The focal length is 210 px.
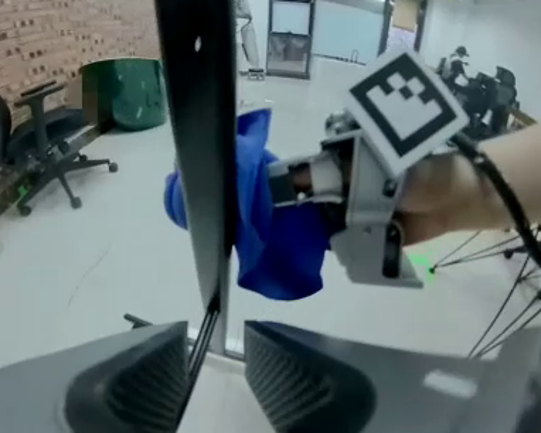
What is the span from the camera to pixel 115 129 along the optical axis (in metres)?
1.586

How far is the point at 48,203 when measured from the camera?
802 mm

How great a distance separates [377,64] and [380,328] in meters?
0.809

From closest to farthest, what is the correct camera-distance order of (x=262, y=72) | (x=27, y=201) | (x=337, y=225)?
(x=337, y=225) < (x=27, y=201) < (x=262, y=72)

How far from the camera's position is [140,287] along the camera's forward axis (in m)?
0.633

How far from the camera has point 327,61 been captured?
3.731 m

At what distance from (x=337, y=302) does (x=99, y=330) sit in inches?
31.80

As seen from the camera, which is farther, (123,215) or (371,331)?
(123,215)

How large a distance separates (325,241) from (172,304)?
631mm

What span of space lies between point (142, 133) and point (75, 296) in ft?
4.948

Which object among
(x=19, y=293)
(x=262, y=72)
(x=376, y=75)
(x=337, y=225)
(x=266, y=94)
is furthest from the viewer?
(x=262, y=72)

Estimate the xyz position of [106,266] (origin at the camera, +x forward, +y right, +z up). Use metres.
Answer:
(0.653, -0.618, -0.200)

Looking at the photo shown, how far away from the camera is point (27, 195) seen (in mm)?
707

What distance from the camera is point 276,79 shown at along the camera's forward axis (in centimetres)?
424.6

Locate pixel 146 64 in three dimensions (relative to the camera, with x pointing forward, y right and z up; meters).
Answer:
(1.233, -0.858, 1.181)

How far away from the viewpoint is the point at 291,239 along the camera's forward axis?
0.582 feet

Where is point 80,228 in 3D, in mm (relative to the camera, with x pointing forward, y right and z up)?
(742, -875, -56)

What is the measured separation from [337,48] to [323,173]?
18.557ft

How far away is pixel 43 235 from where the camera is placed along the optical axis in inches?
25.80

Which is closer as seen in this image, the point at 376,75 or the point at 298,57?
the point at 376,75

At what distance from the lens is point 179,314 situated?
0.604 metres

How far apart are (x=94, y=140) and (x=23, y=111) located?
694 millimetres

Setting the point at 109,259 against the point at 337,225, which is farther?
the point at 109,259
